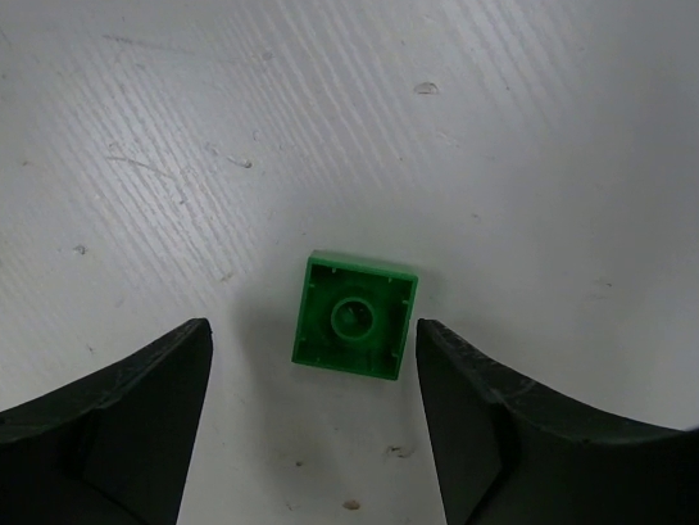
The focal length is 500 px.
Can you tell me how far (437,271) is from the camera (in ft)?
0.535

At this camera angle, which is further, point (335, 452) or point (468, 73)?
point (335, 452)

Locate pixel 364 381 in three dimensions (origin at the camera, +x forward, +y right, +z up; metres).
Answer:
(0.170, 0.005, -0.040)

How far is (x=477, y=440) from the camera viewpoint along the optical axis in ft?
0.292

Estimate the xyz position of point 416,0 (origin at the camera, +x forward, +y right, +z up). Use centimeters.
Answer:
(15.0, 2.0, 7.7)

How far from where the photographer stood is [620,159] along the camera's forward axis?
0.515 feet

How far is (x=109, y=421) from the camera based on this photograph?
0.270 ft

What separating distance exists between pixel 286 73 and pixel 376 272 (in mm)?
67

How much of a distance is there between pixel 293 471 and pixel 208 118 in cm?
12.3

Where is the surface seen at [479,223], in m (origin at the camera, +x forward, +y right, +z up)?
(0.161, 0.041, 0.012)

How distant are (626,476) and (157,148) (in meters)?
0.152

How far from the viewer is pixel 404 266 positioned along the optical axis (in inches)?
6.42

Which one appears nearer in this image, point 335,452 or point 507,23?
point 507,23

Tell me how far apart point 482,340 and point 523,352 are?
0.047 ft

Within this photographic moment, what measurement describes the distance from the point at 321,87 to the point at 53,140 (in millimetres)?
88

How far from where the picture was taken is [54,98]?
15.6cm

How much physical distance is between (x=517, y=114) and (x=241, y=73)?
85mm

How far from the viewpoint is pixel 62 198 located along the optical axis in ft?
0.527

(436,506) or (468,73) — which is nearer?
(468,73)

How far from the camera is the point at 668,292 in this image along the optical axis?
0.537 ft

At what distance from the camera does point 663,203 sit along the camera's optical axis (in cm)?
15.9
